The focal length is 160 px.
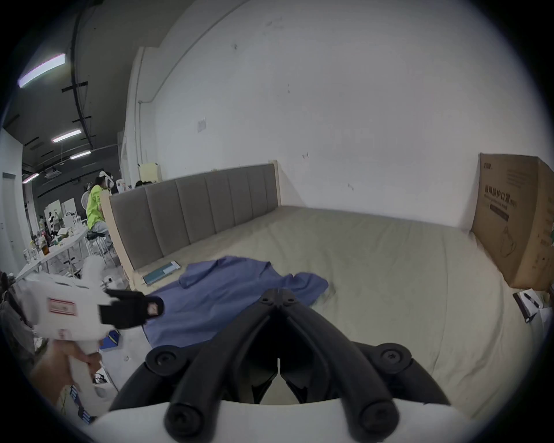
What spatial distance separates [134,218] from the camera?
1.705 feet

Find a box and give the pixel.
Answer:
[521,221]

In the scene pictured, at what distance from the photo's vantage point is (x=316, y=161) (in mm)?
1108

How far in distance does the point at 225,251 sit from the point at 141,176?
3617 millimetres

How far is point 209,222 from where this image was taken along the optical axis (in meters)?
0.849

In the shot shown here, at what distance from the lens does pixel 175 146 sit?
2.303 metres

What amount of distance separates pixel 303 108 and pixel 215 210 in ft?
3.083

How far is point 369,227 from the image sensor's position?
77.7cm

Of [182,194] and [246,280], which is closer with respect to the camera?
[246,280]

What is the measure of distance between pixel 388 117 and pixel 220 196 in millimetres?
1123

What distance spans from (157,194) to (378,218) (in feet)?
3.925

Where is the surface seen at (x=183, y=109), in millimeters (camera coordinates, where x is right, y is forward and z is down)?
(-1451, 1892, -1749)

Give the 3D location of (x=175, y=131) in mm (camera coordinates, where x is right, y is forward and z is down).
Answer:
(-1721, 2190, -1536)

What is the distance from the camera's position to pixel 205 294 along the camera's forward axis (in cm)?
42.8

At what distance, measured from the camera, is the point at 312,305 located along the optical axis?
373 millimetres

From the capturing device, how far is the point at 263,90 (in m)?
1.113

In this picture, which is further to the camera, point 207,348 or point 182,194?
point 182,194

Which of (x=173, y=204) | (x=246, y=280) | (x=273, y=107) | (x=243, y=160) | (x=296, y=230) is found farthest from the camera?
(x=243, y=160)
